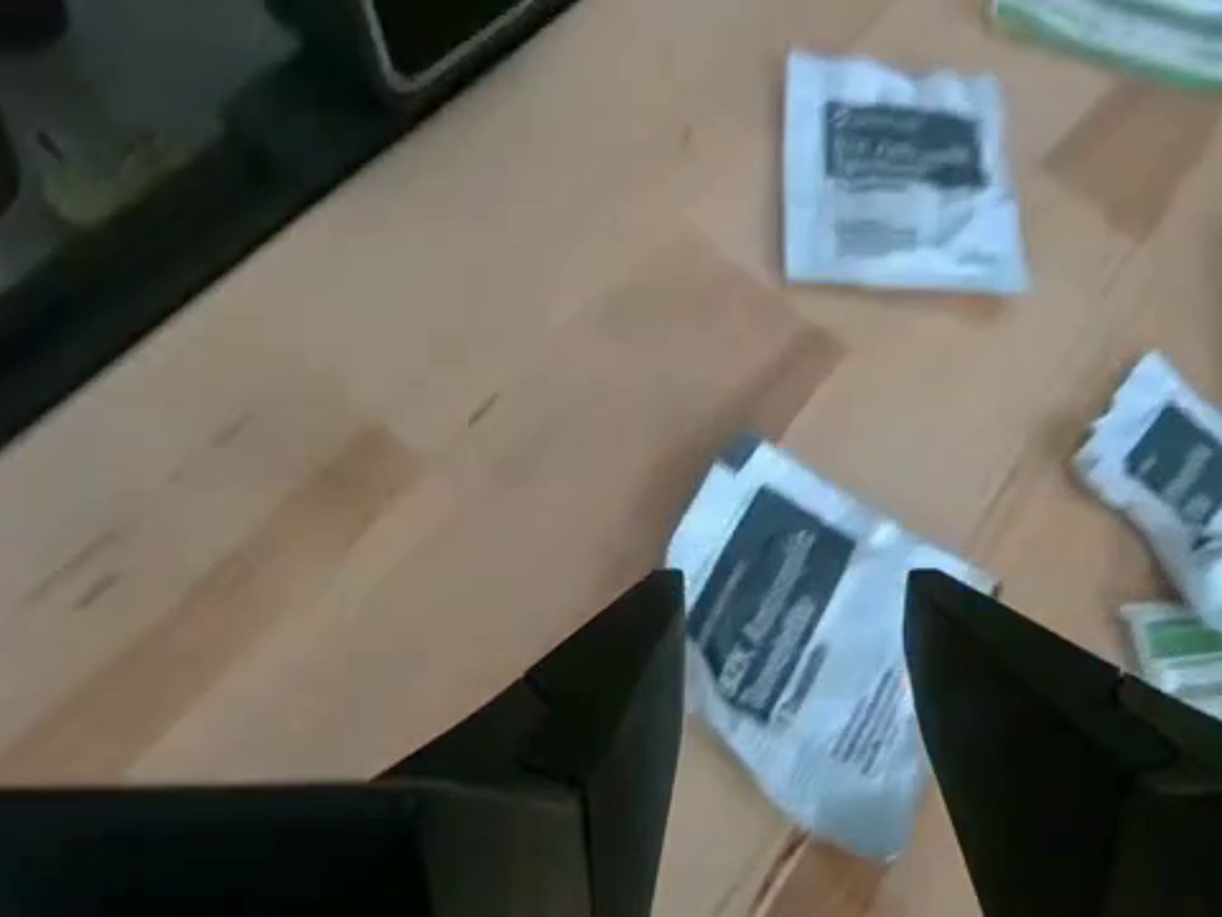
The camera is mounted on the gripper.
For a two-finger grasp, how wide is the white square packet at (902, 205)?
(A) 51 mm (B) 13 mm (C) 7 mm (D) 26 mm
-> (A)
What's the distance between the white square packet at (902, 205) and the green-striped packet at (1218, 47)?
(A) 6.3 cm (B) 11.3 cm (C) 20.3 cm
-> (B)
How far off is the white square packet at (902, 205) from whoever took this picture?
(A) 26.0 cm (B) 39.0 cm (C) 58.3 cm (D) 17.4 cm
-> (D)
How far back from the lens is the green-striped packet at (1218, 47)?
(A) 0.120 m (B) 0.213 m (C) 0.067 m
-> (B)
